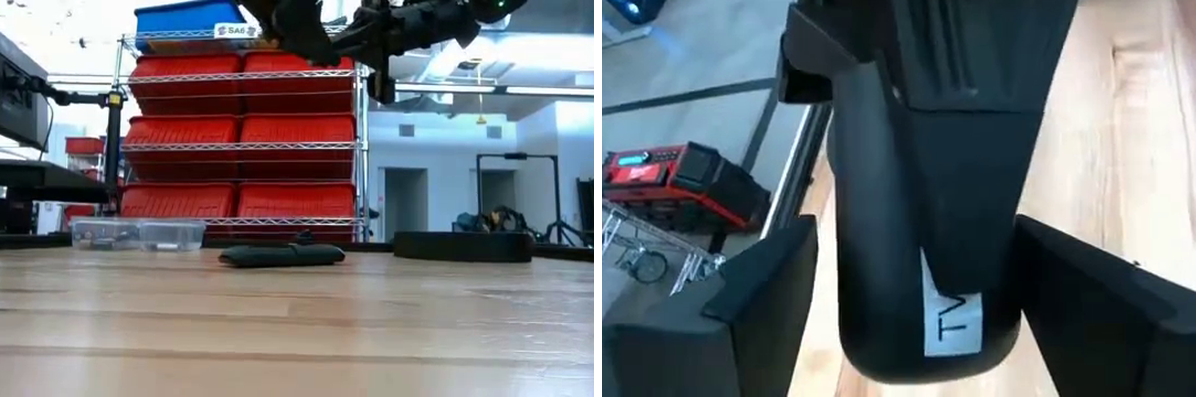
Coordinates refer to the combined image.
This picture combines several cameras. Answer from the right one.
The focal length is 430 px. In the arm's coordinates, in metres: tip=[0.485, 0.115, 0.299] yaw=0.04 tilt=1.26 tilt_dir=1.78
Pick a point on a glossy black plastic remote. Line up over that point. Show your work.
Glossy black plastic remote: at (882, 263)
Spot straight below the gripper: (916, 237)
Error right in the picture ≈ -0.002 m
Error up in the picture ≈ -0.018 m
Picture right, in the arm's axes = (cos(yaw), sin(yaw)) = (cos(0.04), sin(0.04)) = (0.999, 0.040)
Picture up, in the arm's axes = (-sin(yaw), cos(yaw)) = (-0.040, 0.999)
Move = error right · picture right + error up · picture up = -0.002 · (0.999, 0.040) + (-0.018) · (-0.040, 0.999) = (-0.001, -0.018) m
Goal = tip + move = (0.485, 0.115) + (-0.001, -0.018) = (0.484, 0.097) m
Length of the move = √((-0.001)² + (-0.018)²) = 0.018 m
Already lined up (within 0.02 m)? 0.018 < 0.02, so yes
